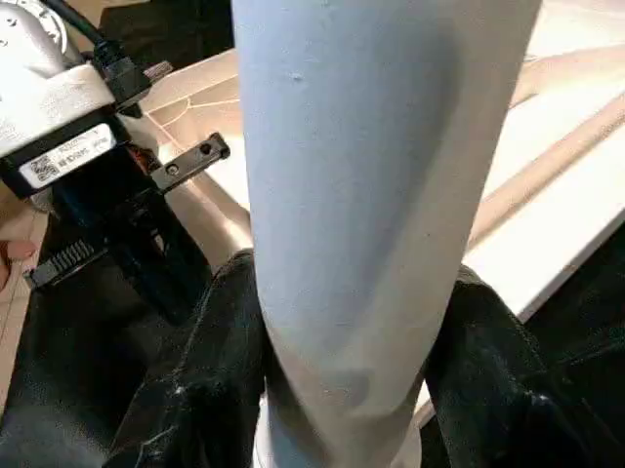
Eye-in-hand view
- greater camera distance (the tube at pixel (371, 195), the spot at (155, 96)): spot at (155, 96)
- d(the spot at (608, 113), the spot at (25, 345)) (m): 0.439
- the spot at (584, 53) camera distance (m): 0.394
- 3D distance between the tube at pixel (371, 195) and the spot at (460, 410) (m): 0.048
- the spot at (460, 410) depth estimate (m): 0.072
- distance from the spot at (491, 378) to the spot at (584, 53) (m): 0.469
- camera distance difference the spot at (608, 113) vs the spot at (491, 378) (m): 0.246
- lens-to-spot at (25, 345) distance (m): 0.207
